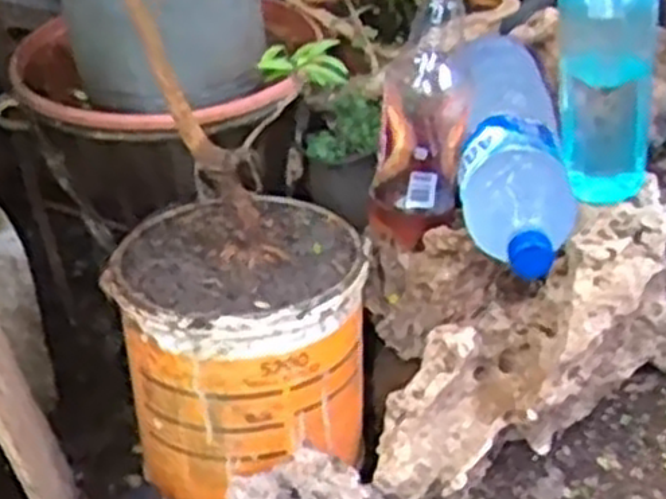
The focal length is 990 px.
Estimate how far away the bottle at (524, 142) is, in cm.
82.1
